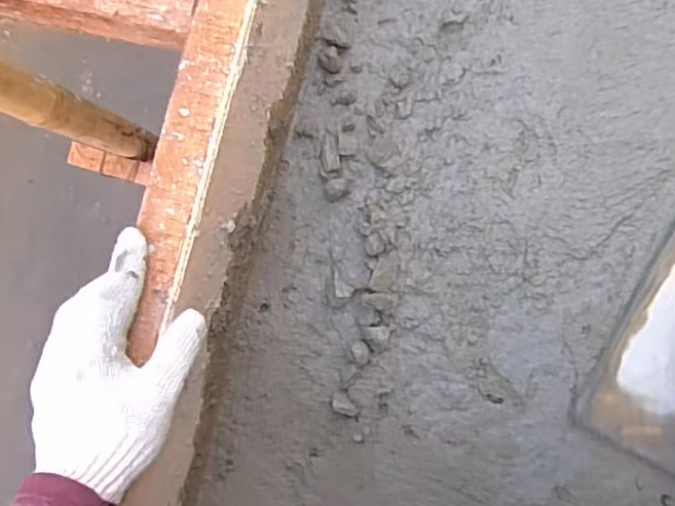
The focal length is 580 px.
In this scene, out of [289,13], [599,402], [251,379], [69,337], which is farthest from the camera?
[251,379]

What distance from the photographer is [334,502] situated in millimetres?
557

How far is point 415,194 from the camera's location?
0.543 meters

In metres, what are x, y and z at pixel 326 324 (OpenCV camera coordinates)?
(-0.010, 0.068, 0.556)

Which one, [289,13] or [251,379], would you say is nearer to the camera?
[289,13]

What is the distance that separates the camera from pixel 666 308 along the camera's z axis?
50.1 centimetres

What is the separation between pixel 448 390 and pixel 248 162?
0.905 feet

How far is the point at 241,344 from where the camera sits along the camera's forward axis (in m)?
0.561

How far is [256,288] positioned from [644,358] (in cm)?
35.7

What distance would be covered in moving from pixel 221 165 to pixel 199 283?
91 mm

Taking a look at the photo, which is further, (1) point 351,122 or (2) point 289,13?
(1) point 351,122

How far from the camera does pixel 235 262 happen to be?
1.653 ft

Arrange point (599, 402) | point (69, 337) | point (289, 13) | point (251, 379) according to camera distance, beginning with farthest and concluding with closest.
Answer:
point (251, 379) > point (599, 402) > point (289, 13) > point (69, 337)

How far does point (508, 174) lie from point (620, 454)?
0.873 ft

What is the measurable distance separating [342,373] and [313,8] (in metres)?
0.341

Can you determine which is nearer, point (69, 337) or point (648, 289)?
point (69, 337)

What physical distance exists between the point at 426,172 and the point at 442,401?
213 millimetres

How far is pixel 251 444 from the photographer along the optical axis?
564 millimetres

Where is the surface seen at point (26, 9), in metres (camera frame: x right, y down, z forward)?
(-0.242, -0.190, 0.444)

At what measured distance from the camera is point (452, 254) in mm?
539

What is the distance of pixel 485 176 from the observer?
1.749 feet

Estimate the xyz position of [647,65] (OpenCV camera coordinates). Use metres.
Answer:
(0.281, -0.171, 0.510)

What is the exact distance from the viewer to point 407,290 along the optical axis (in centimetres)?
54.5
